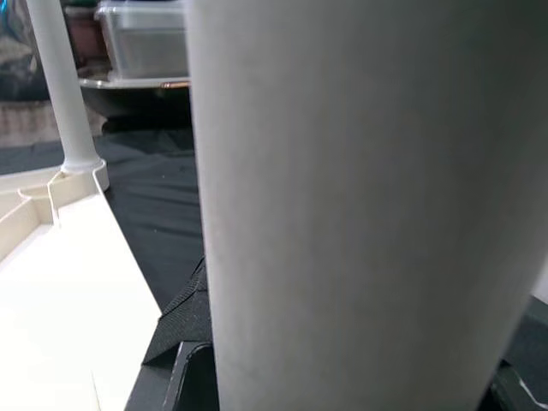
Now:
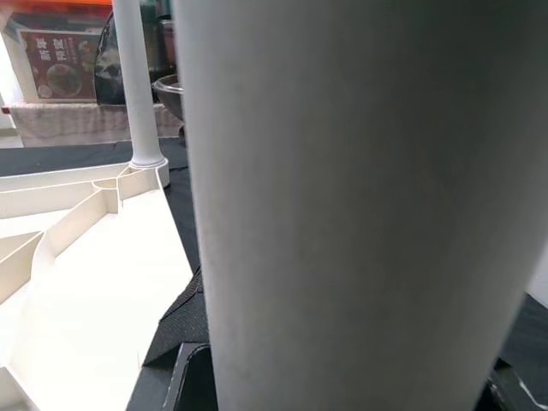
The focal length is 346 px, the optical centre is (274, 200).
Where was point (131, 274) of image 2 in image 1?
[87, 286]
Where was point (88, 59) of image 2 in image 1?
out of view
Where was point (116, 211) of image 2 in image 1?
[50, 222]
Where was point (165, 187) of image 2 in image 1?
[105, 191]
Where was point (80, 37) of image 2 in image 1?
out of view
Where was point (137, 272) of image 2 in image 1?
[94, 283]
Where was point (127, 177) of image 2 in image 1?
[60, 183]
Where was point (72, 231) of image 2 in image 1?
[2, 248]
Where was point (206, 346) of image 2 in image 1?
on the gripper
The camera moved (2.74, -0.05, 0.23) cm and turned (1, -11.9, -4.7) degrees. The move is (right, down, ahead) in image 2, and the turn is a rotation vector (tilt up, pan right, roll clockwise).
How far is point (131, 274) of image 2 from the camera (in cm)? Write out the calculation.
In image 1: (87, 286)
Lens distortion: small
Without the rotation = (87, 286) rotated by (-1, 11.9, 4.7) degrees = (165, 273)
Parallax in x = 165 - 131 = 34 px
Pixels from centre = 165 - 274 = -109 px
Depth = (focal length * move right - pixels from centre * move ahead) / parallax = (346 * 2.74 - (-109) * 0.23) / 34 = (948.04 - (-25.07)) / 34 = 973.11 / 34 = 28.6 cm
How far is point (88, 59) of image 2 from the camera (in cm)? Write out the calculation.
In image 1: out of view, so can't triangulate
Depth ~ 89.1 cm
